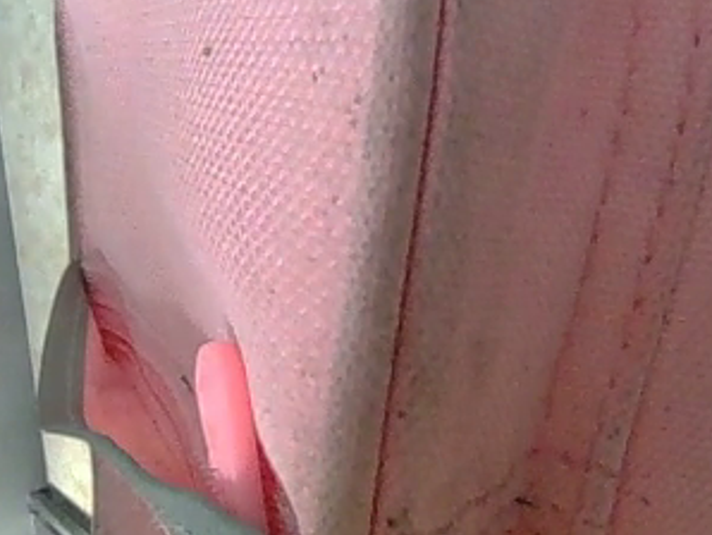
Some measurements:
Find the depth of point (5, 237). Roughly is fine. 30 in
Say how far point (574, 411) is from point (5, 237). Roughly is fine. 29 in
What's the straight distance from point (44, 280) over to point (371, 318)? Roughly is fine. 24 in
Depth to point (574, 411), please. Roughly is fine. 3 in
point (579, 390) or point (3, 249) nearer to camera Point (579, 390)
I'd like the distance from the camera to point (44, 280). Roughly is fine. 26 in
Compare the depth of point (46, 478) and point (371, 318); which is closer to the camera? Point (371, 318)
